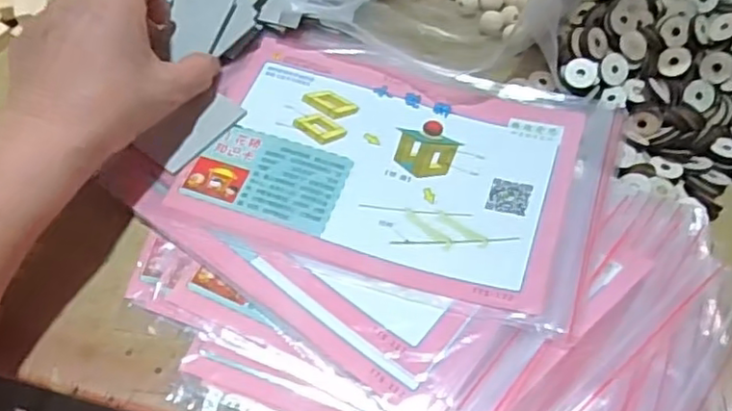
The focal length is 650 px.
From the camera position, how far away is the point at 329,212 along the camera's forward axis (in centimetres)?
36.7

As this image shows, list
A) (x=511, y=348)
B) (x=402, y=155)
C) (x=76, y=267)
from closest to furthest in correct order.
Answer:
(x=511, y=348)
(x=76, y=267)
(x=402, y=155)

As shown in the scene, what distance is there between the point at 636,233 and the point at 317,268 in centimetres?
17.3

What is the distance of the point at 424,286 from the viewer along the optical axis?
1.125 ft

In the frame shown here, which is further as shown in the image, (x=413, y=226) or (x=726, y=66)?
(x=726, y=66)

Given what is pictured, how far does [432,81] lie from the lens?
0.42m

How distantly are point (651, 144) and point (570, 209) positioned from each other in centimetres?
8.9

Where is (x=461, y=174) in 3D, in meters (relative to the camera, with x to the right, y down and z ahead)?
(0.056, -0.018, 0.382)

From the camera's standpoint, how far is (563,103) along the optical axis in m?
0.41

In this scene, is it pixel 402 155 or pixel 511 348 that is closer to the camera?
pixel 511 348

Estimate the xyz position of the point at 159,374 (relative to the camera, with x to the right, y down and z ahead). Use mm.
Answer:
(-105, 86, 327)

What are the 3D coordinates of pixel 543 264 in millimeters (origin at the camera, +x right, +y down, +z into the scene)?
(92, 31, 338)

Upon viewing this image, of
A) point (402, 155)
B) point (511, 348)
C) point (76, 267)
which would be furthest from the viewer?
point (402, 155)

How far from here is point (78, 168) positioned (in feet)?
1.03

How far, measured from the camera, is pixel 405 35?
439 millimetres

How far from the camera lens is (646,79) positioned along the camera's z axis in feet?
1.36

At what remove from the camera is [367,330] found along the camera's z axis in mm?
332

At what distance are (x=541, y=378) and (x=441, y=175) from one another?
12.9 cm

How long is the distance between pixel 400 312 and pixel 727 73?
258 millimetres

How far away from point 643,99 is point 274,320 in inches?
10.36

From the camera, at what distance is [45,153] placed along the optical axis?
0.30 m

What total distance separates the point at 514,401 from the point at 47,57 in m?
0.29

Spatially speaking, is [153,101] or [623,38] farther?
[623,38]
